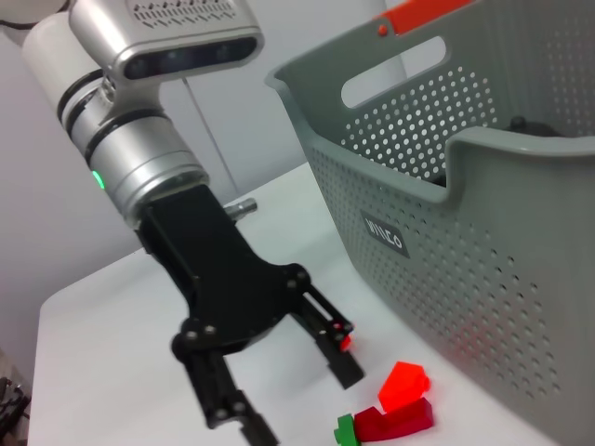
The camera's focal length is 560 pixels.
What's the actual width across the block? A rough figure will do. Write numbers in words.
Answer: thirty-three millimetres
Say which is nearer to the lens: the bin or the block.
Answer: the bin
